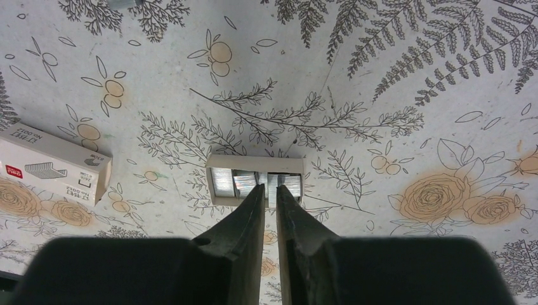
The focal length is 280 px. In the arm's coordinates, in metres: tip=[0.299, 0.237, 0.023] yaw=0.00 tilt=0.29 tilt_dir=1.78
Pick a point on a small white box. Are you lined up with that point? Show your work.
Small white box: pixel (45, 162)
Going straight down, the gripper lands at: (271, 176)
Gap right in the image: about -0.127 m
Gap up in the image: about 0.012 m
Image right, in the arm's axes = (cos(yaw), sin(yaw)) = (cos(0.00), sin(0.00)) = (1.000, 0.000)
Image up, in the arm's axes = (-sin(yaw), cos(yaw)) = (0.000, 1.000)
Move = gap right * image right + gap up * image up = -0.127 * (1.000, 0.000) + 0.012 * (0.000, 1.000) = (-0.127, 0.012) m
New position = tip + move = (0.299, 0.237) + (-0.127, 0.012) = (0.172, 0.249) m
Distance to move = sqrt((-0.127)^2 + 0.012^2) = 0.128 m
Lined up (within 0.02 m)? 0.128 >= 0.02, so no
